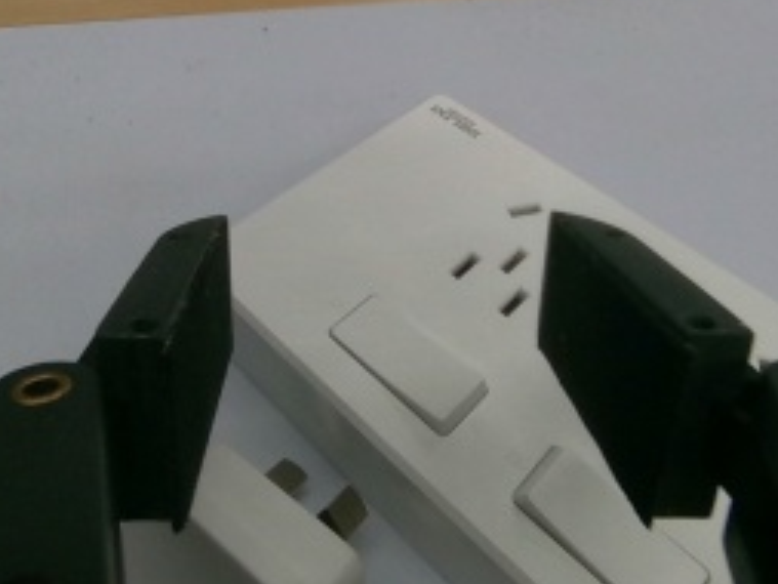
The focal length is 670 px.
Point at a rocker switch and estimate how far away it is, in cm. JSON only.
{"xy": [410, 361], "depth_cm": 12.7}
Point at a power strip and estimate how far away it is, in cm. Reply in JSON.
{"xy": [465, 321], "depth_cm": 13.5}
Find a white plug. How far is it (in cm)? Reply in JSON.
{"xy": [272, 536], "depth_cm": 9.7}
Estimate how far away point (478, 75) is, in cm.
22.9
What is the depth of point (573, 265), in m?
0.092
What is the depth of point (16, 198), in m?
0.183
